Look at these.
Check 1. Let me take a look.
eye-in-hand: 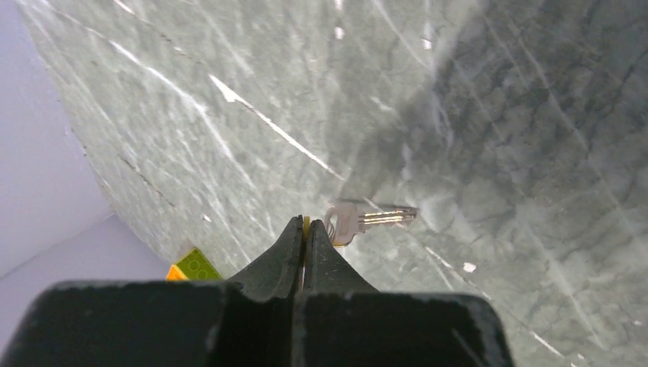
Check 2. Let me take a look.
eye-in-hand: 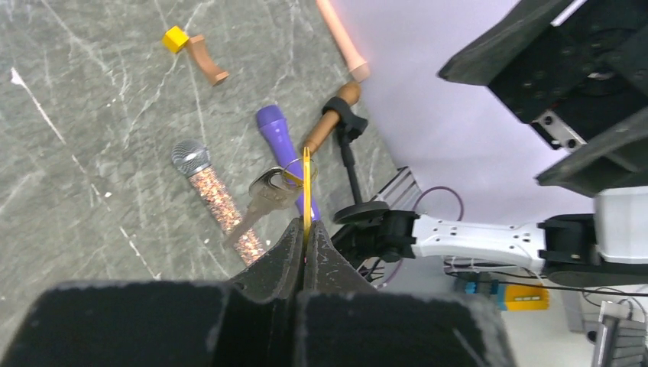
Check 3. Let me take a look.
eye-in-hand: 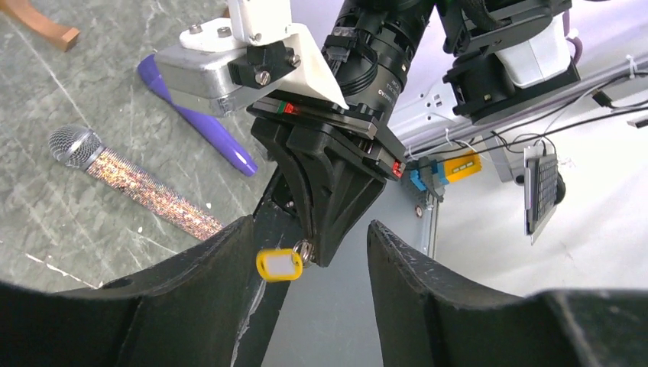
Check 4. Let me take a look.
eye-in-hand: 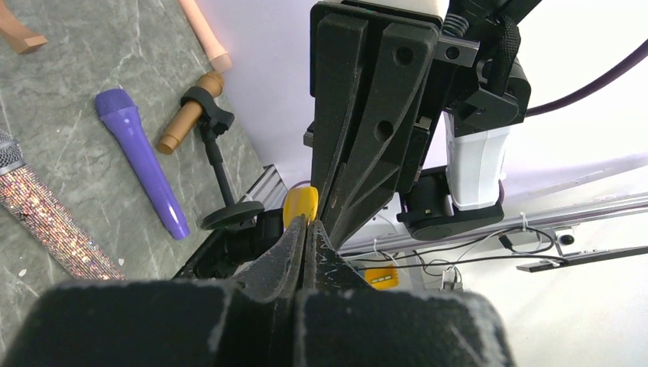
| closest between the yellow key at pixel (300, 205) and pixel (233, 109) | The yellow key at pixel (300, 205). |
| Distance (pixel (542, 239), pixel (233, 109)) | 767 millimetres. |
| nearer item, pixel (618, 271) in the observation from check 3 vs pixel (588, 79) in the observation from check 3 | Pixel (588, 79) in the observation from check 3. |
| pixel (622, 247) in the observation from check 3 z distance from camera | 1244 millimetres. |
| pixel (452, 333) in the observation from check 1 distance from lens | 31 millimetres. |
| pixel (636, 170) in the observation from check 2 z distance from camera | 171 millimetres. |
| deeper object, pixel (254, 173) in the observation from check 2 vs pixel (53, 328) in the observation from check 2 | Pixel (254, 173) in the observation from check 2. |
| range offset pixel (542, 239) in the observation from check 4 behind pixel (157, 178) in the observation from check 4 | 243 millimetres. |
